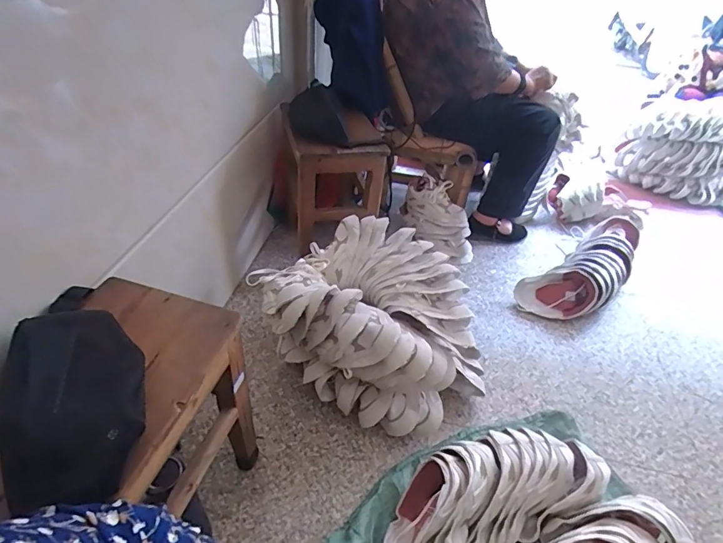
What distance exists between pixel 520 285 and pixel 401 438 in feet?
2.410

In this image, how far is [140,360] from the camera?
0.543 m

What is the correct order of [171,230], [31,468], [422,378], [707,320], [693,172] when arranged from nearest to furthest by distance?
[31,468], [422,378], [171,230], [707,320], [693,172]

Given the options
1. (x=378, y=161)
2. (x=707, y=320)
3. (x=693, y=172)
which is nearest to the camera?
(x=378, y=161)

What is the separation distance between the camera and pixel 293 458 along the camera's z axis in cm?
97.9

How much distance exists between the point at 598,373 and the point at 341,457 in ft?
2.547

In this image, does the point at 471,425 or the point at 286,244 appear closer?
the point at 471,425

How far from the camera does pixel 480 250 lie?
176.4cm

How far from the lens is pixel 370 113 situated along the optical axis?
1.796 metres

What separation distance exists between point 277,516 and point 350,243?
660mm

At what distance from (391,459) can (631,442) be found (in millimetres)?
597

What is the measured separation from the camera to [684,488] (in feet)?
3.247

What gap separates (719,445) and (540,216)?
1141 mm

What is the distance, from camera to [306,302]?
91.7cm

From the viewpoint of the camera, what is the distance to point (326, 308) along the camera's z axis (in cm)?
95.7

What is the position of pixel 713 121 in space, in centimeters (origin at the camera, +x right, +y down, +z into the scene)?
(170.8, -73.0, 214.6)

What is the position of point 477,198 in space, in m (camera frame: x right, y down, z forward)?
(0.540, -0.339, 2.056)

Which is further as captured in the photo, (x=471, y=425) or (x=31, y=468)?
(x=471, y=425)

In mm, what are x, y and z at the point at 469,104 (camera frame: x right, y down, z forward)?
(403, -624, 1649)

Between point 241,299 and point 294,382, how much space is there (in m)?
0.427

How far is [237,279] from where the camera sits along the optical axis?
1489mm

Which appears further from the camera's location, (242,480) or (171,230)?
(171,230)

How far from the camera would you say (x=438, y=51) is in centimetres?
156.5
